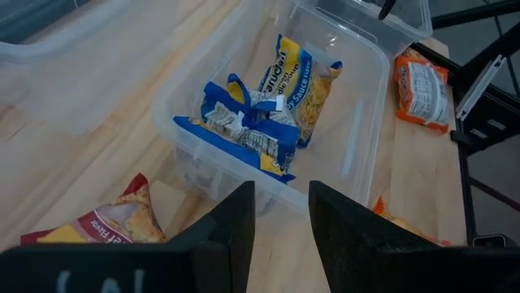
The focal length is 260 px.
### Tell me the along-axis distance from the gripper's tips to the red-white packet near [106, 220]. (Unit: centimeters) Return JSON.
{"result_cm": 11.3}

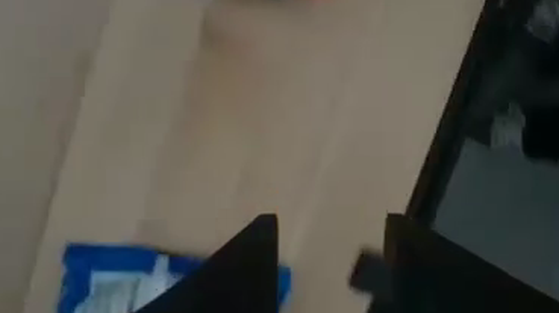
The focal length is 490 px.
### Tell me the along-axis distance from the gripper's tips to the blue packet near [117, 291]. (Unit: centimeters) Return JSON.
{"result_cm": 11.5}

